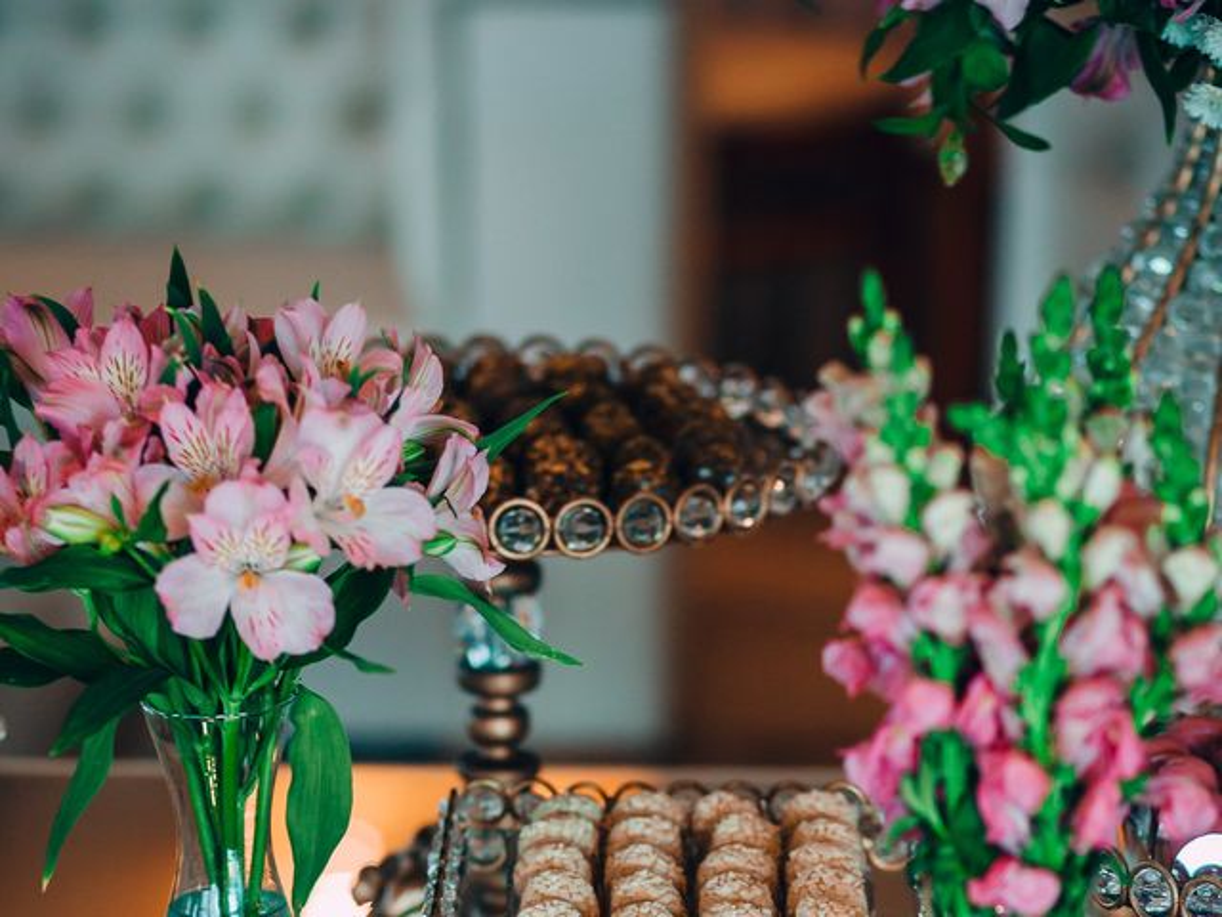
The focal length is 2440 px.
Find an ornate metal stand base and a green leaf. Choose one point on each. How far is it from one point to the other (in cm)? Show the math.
Ornate metal stand base: pixel (503, 690), depth ≈ 108.0 cm
Green leaf: pixel (316, 789), depth ≈ 83.7 cm
Difference across the image ≈ 5.4 cm
Depth difference = 108.0 - 83.7 = 24.3 cm
Straight-line distance = √(difference across the image² + depth difference²) = √(5.4² + 24.3²) = 24.9 cm
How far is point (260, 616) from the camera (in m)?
0.78
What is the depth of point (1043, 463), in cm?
73.7
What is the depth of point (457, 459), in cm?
82.9
